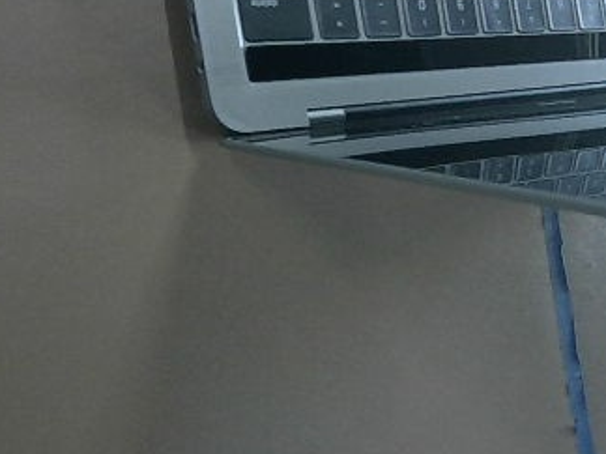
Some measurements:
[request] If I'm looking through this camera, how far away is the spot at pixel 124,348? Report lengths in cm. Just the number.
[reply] 25.1
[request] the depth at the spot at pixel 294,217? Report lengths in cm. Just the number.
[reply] 28.4
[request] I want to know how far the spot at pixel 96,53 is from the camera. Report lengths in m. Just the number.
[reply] 0.252
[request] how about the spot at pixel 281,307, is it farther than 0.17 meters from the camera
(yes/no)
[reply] yes
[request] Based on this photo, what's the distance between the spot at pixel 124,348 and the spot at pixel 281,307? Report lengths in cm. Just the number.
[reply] 5.2
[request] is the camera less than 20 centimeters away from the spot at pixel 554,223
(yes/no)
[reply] no
